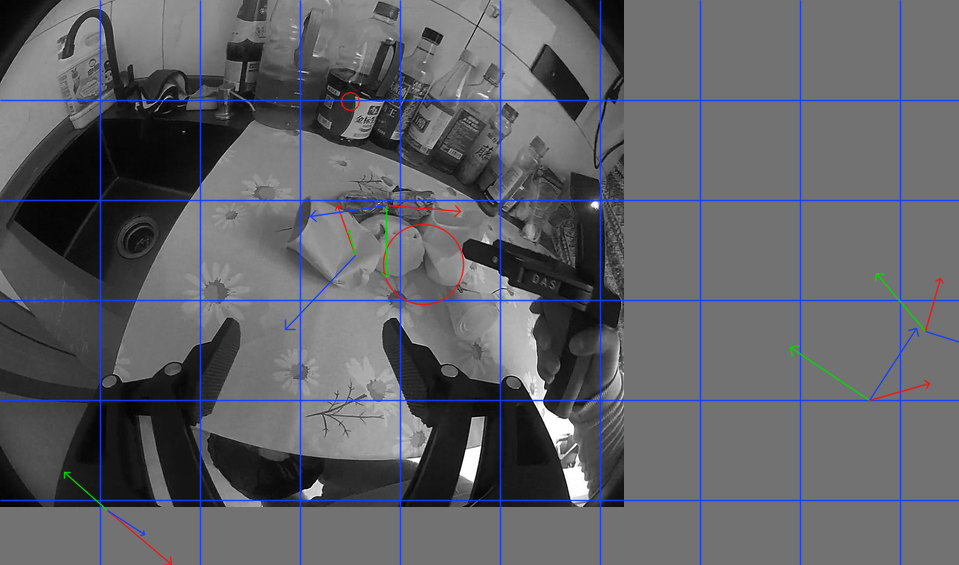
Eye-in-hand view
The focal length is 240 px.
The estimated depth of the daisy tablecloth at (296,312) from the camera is 0.217m.
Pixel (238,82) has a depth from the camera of 0.318m.
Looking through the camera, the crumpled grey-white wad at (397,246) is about 0.227m away.
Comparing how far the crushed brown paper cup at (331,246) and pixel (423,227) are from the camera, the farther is pixel (423,227).
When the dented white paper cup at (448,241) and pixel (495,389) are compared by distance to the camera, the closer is pixel (495,389).
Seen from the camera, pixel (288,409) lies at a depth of 0.172m.
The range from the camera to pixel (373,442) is 0.168m.
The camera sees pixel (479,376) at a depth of 0.218m.
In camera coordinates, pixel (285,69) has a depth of 0.267m.
